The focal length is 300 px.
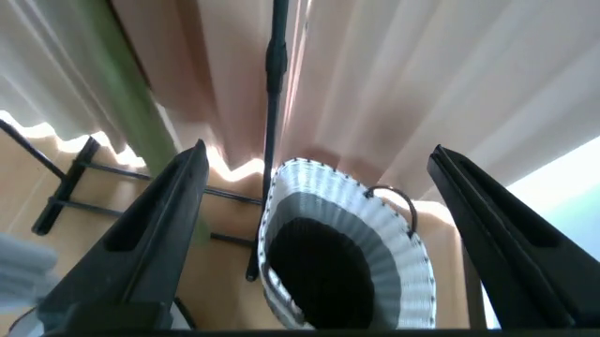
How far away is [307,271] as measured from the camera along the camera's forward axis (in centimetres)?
97.8

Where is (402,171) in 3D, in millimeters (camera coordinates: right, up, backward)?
(376, -9, -1096)

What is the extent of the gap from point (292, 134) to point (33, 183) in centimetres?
92.6

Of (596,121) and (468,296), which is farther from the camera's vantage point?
(468,296)

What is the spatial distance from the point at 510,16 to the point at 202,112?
0.811 metres

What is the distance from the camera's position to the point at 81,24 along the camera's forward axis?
584 millimetres

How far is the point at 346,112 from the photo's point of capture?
82.7 centimetres

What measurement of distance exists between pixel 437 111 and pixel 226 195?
768 millimetres

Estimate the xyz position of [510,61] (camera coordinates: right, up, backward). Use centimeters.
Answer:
(44.5, 22.7, -62.9)

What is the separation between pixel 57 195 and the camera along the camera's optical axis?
1.032 metres

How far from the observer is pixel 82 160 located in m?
1.100

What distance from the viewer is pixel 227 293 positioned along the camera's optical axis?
1.009m

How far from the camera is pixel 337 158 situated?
3.470 ft

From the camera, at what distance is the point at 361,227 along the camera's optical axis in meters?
0.885

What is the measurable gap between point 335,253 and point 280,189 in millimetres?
347

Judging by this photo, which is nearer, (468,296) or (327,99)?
(327,99)

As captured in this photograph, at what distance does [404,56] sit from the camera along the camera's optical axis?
0.641 meters

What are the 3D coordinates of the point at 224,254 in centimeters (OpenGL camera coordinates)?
(-25.8, -29.7, -105.6)

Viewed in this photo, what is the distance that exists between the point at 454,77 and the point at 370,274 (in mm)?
602

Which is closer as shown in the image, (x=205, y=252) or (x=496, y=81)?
(x=496, y=81)

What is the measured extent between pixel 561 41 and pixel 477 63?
14.0 centimetres
